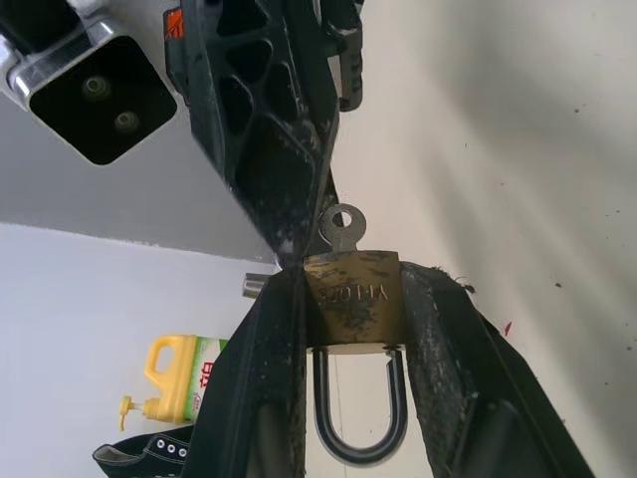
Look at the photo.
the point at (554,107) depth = 17.2 cm
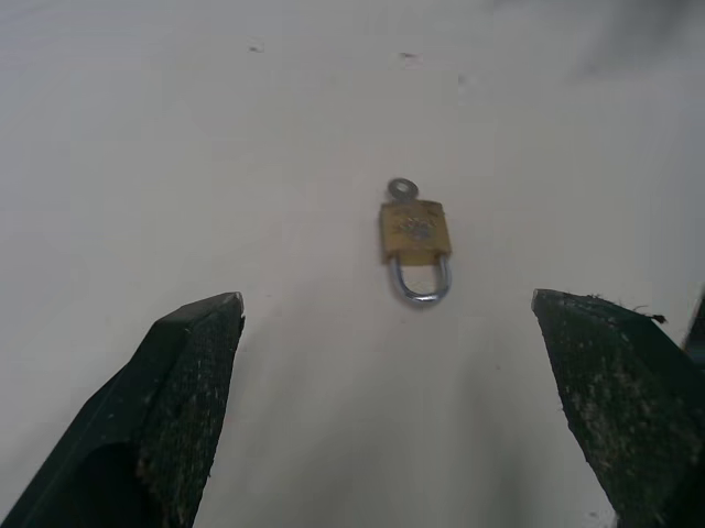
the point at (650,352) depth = 6.7 cm
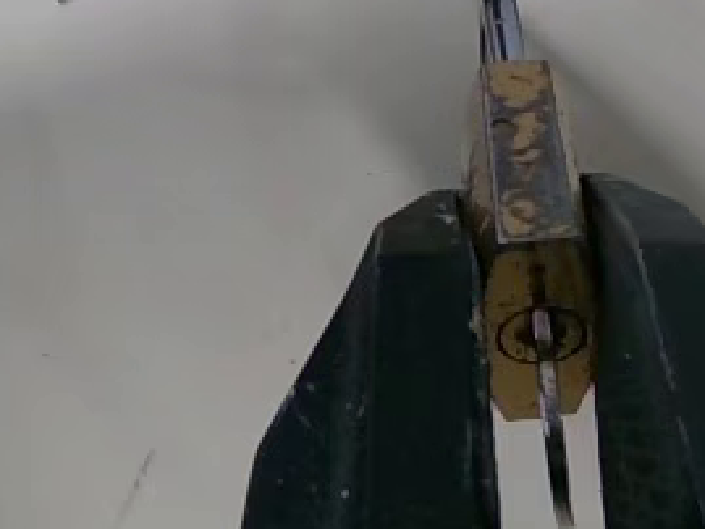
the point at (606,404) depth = 8.4 cm
